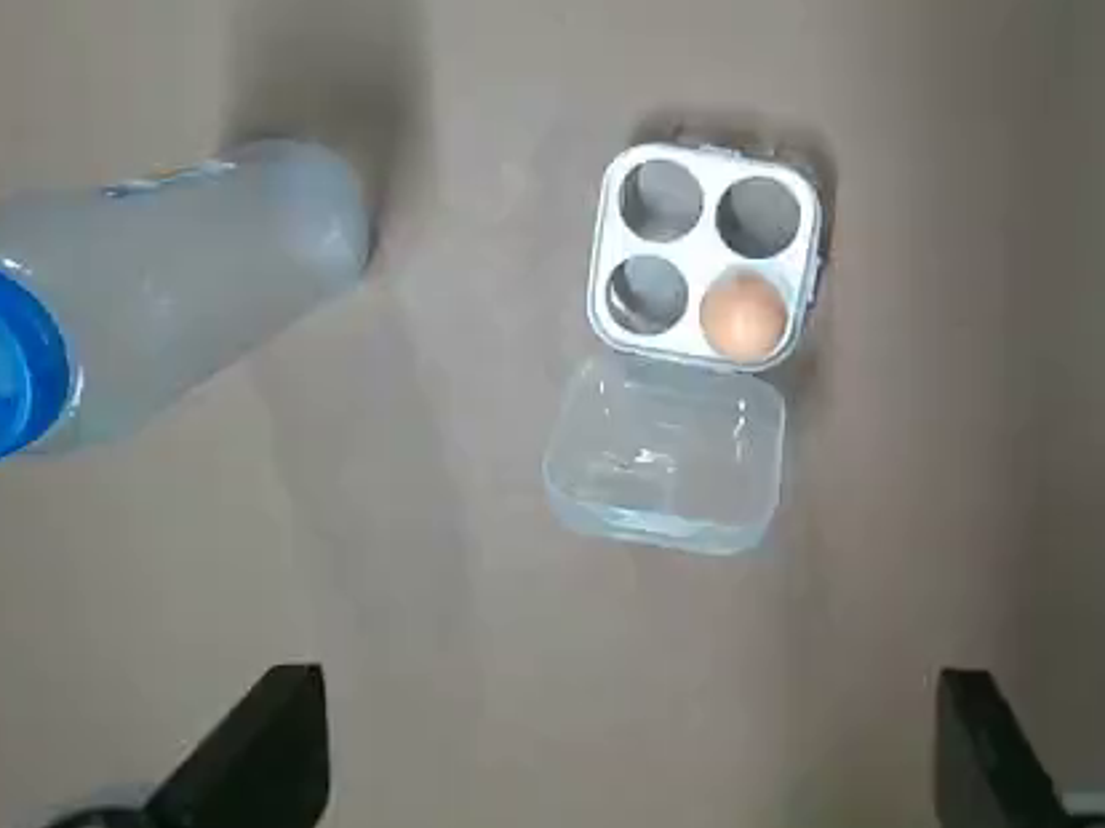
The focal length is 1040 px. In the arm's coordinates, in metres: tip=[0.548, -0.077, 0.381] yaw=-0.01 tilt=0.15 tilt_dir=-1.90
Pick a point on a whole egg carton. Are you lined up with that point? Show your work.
Whole egg carton: at (711, 247)
Where the gripper would land: (723, 259)
Error right in the picture ≈ -0.006 m
Error up in the picture ≈ 0.006 m
Picture right, in the arm's axes = (cos(yaw), sin(yaw)) = (cos(-0.01), sin(-0.01)) = (1.000, -0.010)
Picture up, in the arm's axes = (-sin(yaw), cos(yaw)) = (0.010, 1.000)
Move = error right × picture right + error up × picture up = -0.006 × (1.000, -0.010) + 0.006 × (0.010, 1.000) = (-0.006, 0.006) m
Goal = tip + move = (0.548, -0.077) + (-0.006, 0.006) = (0.542, -0.071) m
Length of the move = √((-0.006)² + 0.006²) = 0.008 m
Lined up (within 0.02 m)? 0.008 < 0.02, so yes
